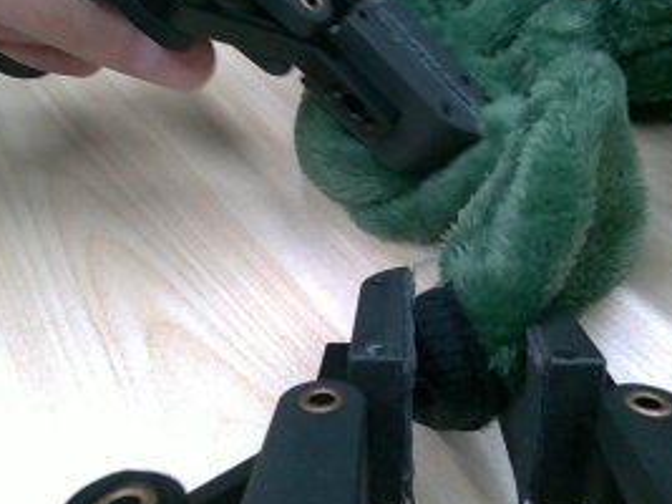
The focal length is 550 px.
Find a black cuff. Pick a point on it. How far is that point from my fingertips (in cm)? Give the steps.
Where the fingertips would meet: pixel (440, 303), depth: about 11.2 cm
Black cuff: pixel (454, 354), depth: about 8.4 cm
Ahead = object depth - fingertip depth = 8.4 - 11.2 = -2.8 cm
Right of the fingertips: about 0.0 cm
Down from the fingertips: about 0.6 cm
Straight-line distance = sqrt(ahead^2 + right^2 + down^2) = sqrt((-2.8)^2 + 0.0^2 + 0.6^2) = 2.9 cm
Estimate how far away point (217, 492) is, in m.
0.062
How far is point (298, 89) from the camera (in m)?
0.201
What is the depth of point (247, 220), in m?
0.168
